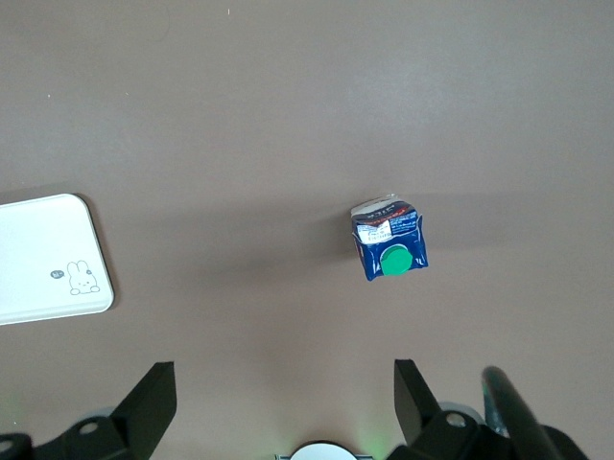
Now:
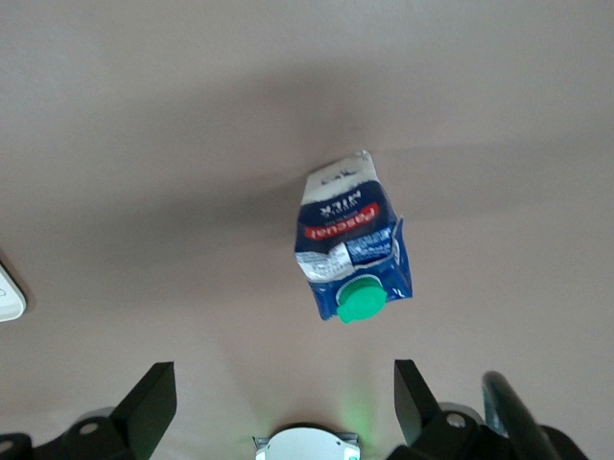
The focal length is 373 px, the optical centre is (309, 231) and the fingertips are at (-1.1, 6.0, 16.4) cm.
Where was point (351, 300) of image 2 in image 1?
[391, 256]
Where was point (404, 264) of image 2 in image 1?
[422, 246]
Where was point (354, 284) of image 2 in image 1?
[392, 248]
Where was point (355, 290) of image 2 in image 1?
[393, 250]
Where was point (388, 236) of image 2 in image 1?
[414, 216]
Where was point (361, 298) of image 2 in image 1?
[396, 257]
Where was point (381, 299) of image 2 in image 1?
[409, 260]
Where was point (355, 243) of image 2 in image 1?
[394, 220]
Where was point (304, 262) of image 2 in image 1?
[362, 230]
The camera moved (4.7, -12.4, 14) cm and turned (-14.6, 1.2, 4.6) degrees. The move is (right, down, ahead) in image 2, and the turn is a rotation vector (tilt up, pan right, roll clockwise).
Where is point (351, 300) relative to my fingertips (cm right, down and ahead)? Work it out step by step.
Same point in image 1: (391, 256)
Lens distortion: small
Corrected for the turn = (391, 256) rotated by (14.6, -1.2, -4.6) degrees = (382, 154)
Disparity in y = 154 − 300 = -146 px
Pixels from centre = 154 − 231 = -77 px
Depth = (focal length × move down − pixels from centre × move ahead) ÷ disparity = (373 × (-12.4) − (-77) × 14) ÷ (-146) = (-4625.2 − (-1078)) ÷ (-146) = -3547.2 ÷ (-146) = 24.3 cm
Right of the camera = (x − centre x) × depth ÷ focal length = (351 − 309) × 24.3 ÷ 373 = 2.7 cm
Down from the camera = (y − centre y) × depth ÷ focal length = (300 − 231) × 24.3 ÷ 373 = 4.5 cm
Offset = (right, down, depth) − fingertips = (2.7, 4.5, 24.3) − (-1.1, 6.0, 16.4) = (3.8, -1.5, 7.9) cm
Between the fingers? no
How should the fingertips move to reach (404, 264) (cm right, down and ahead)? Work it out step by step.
Same point in image 1: (422, 246)
Lens distortion: small
Corrected for the turn = (422, 246) rotated by (14.6, -1.2, -4.6) degrees = (413, 141)
Disparity in y = 141 − 264 = -123 px
Pixels from centre = 141 − 231 = -90 px
Depth = (focal length × move down − pixels from centre × move ahead) ÷ disparity = (373 × (-12.4) − (-90) × 14) ÷ (-123) = (-4625.2 − (-1260)) ÷ (-123) = -3365.2 ÷ (-123) = 27.4 cm
Right of the camera = (x − centre x) × depth ÷ focal length = (404 − 309) × 27.4 ÷ 373 = 7.0 cm
Down from the camera = (y − centre y) × depth ÷ focal length = (264 − 231) × 27.4 ÷ 373 = 2.4 cm
Offset = (right, down, depth) − fingertips = (7.0, 2.4, 27.4) − (-1.1, 6.0, 16.4) = (8.1, -3.6, 11.0) cm
Between the fingers? no
